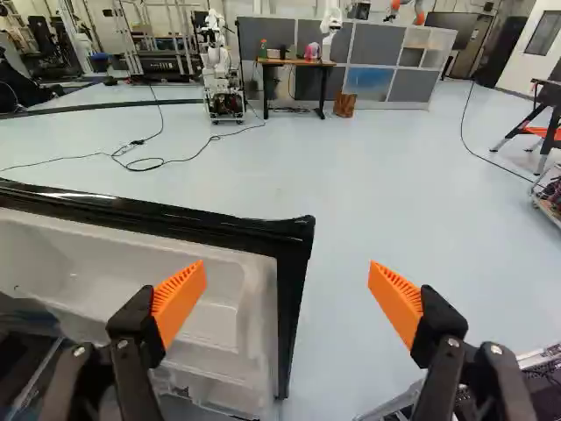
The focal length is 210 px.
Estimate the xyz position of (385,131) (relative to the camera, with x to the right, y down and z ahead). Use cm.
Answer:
(134.4, -124.2, 293.0)

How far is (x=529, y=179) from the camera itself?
6.817 ft

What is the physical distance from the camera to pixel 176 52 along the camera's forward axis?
4377 mm

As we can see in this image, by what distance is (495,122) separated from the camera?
3587mm

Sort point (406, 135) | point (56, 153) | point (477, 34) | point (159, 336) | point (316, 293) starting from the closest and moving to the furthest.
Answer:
point (159, 336), point (316, 293), point (56, 153), point (406, 135), point (477, 34)

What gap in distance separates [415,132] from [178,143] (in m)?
3.122

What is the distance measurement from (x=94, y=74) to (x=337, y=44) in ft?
20.996

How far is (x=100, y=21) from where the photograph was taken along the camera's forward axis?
6.163 metres

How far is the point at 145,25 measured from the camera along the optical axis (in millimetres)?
4919

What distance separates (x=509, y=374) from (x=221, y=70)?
3245mm

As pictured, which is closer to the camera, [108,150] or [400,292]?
[400,292]

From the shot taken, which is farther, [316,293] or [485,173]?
[485,173]

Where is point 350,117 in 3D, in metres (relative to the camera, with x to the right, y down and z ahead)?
(0.973, -1.644, 3.349)

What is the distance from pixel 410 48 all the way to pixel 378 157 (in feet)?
8.082

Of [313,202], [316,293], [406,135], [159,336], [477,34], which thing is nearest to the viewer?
[159,336]

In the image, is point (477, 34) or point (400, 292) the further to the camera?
point (477, 34)

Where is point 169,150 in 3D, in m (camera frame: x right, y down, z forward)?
(-1.261, -0.728, 2.191)

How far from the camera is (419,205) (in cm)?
164.6

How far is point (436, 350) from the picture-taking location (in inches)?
3.98

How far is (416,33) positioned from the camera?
10.319 ft

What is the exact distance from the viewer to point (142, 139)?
2.379 m

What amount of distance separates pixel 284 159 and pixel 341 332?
5.536 ft

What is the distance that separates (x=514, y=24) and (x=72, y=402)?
10.616m
